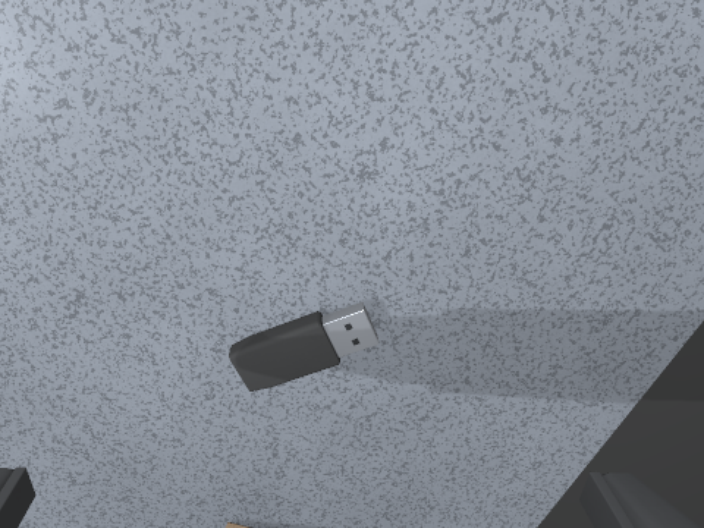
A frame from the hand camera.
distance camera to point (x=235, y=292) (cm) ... 13
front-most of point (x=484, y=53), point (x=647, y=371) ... point (x=484, y=53)
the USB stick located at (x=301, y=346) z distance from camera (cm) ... 13
